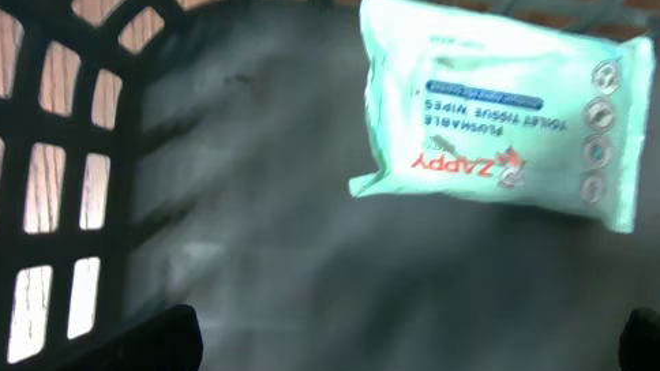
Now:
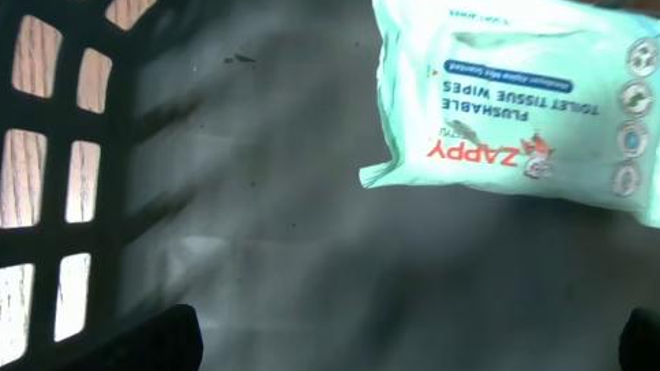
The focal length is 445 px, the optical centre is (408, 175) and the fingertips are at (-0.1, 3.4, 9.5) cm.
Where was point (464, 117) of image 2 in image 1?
[444, 132]
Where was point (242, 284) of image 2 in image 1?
[240, 286]
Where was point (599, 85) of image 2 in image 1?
[566, 102]
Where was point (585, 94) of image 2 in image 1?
[554, 111]
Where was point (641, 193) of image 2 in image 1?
[607, 200]
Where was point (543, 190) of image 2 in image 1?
[517, 198]
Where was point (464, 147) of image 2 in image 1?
[444, 159]
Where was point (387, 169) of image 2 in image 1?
[375, 180]
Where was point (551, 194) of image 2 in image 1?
[524, 201]
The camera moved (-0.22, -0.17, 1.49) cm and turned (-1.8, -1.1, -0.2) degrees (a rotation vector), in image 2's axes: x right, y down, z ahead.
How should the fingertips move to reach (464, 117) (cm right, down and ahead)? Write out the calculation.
Same point in image 1: (444, 132)
Lens distortion: small
With the camera's turn undone = (444, 132) rotated by (1.8, 1.1, 0.2) degrees = (453, 118)
Shift in x = 453 − 464 = -11 px
Pixels from centre = 453 − 408 = 45 px
Depth = (focal length × move right − pixels from centre × move ahead) / shift = (445 × (-0.22) − 45 × 1.49) / (-11) = (-97.9 − 67.05) / (-11) = -164.95 / (-11) = 15.0 cm
Right of the camera = (x − centre x) × depth / focal length = (464 − 408) × 15.0 / 445 = 1.9 cm
Down from the camera = (y − centre y) × depth / focal length = (117 − 175) × 15.0 / 445 = -2.0 cm
Offset = (right, down, depth) − fingertips = (1.9, -2.0, 15.0) − (-0.1, 3.4, 9.5) = (2.0, -5.4, 5.5) cm
Would closing now pinch that exact spot? no
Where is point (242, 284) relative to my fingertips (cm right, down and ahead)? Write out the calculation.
Same point in image 1: (240, 286)
Lens distortion: small
With the camera's turn undone = (240, 286) rotated by (1.8, 1.1, 0.2) degrees = (251, 270)
Shift in y = 270 − 284 = -14 px
Pixels from centre = 270 − 175 = 95 px
Depth = (focal length × move down − pixels from centre × move ahead) / shift = (445 × (-0.17) − 95 × 1.49) / (-14) = (-75.65 − 141.55) / (-14) = -217.2 / (-14) = 15.5 cm
Right of the camera = (x − centre x) × depth / focal length = (242 − 408) × 15.5 / 445 = -5.8 cm
Down from the camera = (y − centre y) × depth / focal length = (284 − 175) × 15.5 / 445 = 3.8 cm
Offset = (right, down, depth) − fingertips = (-5.8, 3.8, 15.5) − (-0.1, 3.4, 9.5) = (-5.7, 0.4, 6.0) cm
Would closing now pinch that exact spot? no
